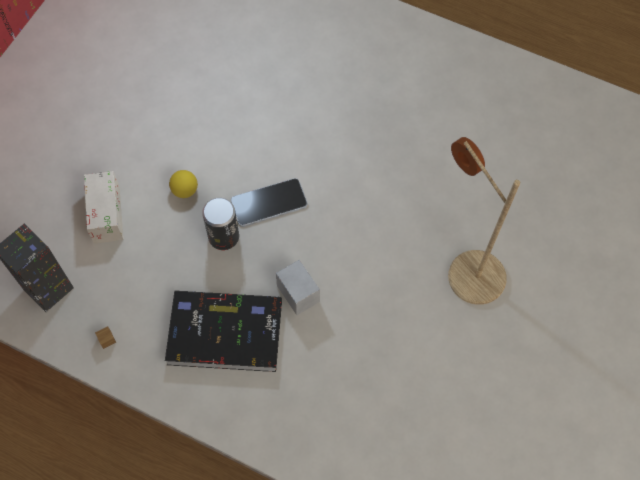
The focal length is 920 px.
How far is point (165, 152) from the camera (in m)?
2.040
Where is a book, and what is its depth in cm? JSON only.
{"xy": [224, 331], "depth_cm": 183.4}
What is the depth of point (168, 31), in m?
2.179
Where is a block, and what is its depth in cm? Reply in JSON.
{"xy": [298, 287], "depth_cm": 183.1}
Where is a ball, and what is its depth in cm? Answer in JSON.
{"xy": [183, 184], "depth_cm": 194.2}
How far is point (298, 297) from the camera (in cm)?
182.2
